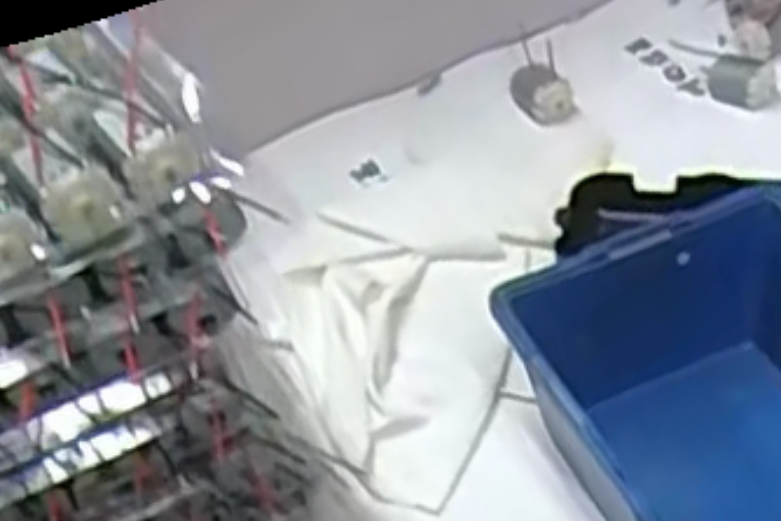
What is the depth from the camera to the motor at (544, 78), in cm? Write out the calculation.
Opposite edges: (524, 39), (561, 123)
True size across the line of sight ~ 4.1 cm
Size in the image = sqrt((561 - 524)**2 + (123 - 39)**2) = 92 px
Focal length ~ 1370 px
Depth = focal length * true size / size in the image = 1370 * 4.1 / 92 = 61.1 cm
